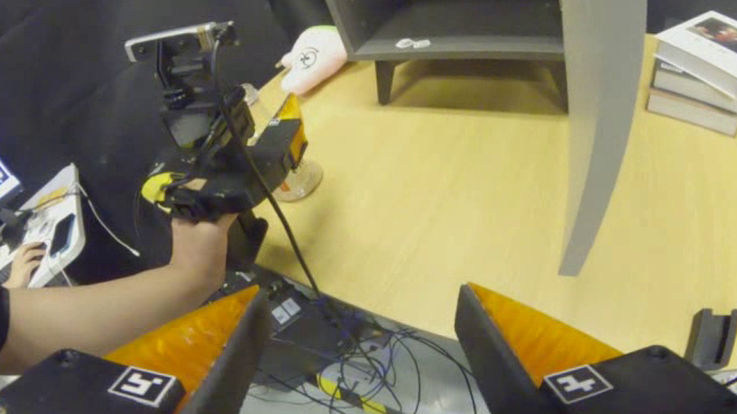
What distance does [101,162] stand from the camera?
0.93m

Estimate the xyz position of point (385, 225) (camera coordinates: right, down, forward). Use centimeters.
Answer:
(2.2, 2.8, 49.2)

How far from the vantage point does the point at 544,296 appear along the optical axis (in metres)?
0.35

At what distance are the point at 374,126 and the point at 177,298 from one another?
460 mm

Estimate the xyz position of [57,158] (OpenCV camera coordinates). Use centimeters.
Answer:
(-93.5, -11.8, 81.0)

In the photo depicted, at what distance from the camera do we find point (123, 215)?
3.437ft

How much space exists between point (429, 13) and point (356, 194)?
1.360ft

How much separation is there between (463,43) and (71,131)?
1.10 meters

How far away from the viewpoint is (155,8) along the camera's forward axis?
2.755 ft

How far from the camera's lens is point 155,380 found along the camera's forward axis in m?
0.07

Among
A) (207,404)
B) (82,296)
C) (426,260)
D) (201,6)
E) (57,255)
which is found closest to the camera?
(207,404)

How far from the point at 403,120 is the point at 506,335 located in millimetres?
556

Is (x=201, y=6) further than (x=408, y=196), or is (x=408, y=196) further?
(x=201, y=6)

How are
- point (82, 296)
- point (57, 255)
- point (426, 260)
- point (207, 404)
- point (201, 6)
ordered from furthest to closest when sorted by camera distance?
point (201, 6)
point (57, 255)
point (426, 260)
point (82, 296)
point (207, 404)

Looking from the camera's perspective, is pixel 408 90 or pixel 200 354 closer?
pixel 200 354

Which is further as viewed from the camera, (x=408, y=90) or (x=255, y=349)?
(x=408, y=90)

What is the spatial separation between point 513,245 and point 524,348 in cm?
32.7

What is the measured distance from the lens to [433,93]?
2.129 feet

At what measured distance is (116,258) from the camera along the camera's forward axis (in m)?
1.07

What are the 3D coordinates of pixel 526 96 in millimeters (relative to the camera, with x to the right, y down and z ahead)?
(275, -206, 566)

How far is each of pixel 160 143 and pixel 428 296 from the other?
1.05 meters

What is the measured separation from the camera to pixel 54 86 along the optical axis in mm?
721

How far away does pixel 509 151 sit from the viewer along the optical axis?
0.50m
